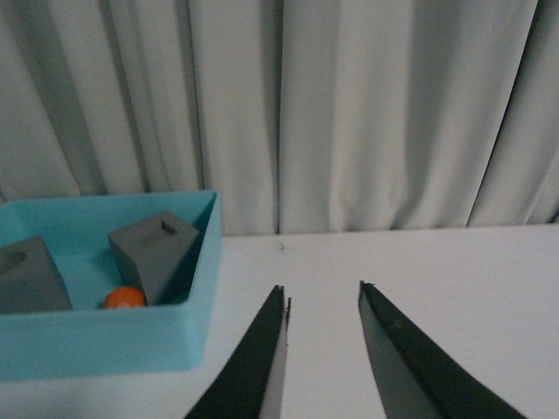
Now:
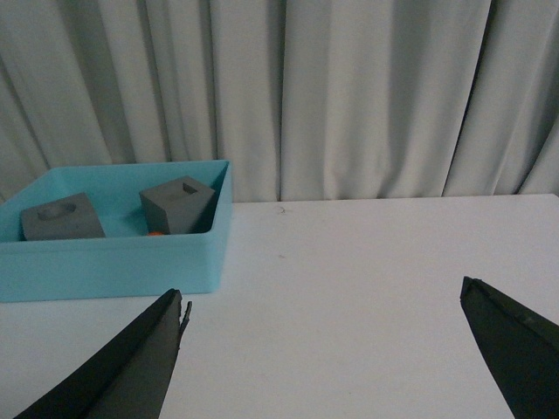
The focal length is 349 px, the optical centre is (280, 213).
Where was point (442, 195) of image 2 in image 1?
[467, 225]
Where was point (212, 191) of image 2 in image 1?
[196, 232]
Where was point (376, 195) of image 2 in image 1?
[390, 226]
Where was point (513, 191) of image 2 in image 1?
[548, 220]
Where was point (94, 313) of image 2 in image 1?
[38, 404]
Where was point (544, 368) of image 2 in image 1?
on the gripper
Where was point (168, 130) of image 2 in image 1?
[143, 156]
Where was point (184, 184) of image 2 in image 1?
[163, 222]
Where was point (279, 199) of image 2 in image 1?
[277, 232]
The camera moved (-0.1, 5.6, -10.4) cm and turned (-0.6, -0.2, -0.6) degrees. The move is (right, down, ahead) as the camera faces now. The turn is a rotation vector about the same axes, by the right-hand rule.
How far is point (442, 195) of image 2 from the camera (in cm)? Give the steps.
Same point in image 1: (467, 225)
Lens distortion: small
With the camera's turn undone = (467, 225) rotated by (0.6, 0.2, 0.6) degrees = (468, 223)
Parallax in y = 223 − 195 = 28 px
Pixels from centre = 223 − 213 = 10 px
Depth = (focal length × move down − pixels from centre × move ahead) ÷ parallax = (349 × 5.6 − 10 × (-10.4)) ÷ 28 = (1954.4 − (-104)) ÷ 28 = 2058.4 ÷ 28 = 73.5 cm
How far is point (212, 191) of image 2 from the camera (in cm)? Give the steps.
Same point in image 1: (196, 232)
Lens distortion: small
With the camera's turn undone = (196, 232) rotated by (0.6, 0.2, 0.6) degrees = (197, 227)
Parallax in y = 227 − 191 = 36 px
Pixels from centre = 227 − 213 = 14 px
Depth = (focal length × move down − pixels from centre × move ahead) ÷ parallax = (349 × 5.6 − 14 × (-10.4)) ÷ 36 = (1954.4 − (-145.6)) ÷ 36 = 2100 ÷ 36 = 58.3 cm
